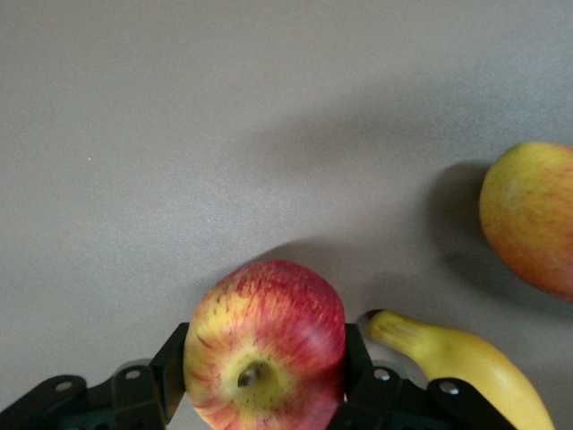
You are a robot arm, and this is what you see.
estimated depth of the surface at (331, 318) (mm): 131
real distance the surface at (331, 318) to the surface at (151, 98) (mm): 149
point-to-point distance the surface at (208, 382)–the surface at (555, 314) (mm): 177
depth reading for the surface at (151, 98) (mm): 188
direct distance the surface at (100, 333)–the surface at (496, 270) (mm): 226
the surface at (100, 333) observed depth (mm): 205
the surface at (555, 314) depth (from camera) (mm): 180
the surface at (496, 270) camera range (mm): 180
